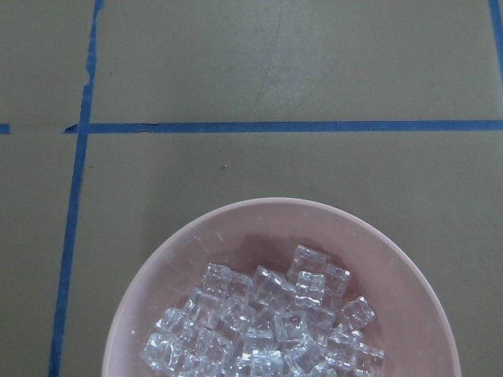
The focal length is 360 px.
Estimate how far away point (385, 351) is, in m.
0.265
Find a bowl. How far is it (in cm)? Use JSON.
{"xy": [244, 235], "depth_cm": 27.0}
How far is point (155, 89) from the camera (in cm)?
35.6
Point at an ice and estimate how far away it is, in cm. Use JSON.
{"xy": [310, 261], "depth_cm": 28.2}
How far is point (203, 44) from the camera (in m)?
0.366
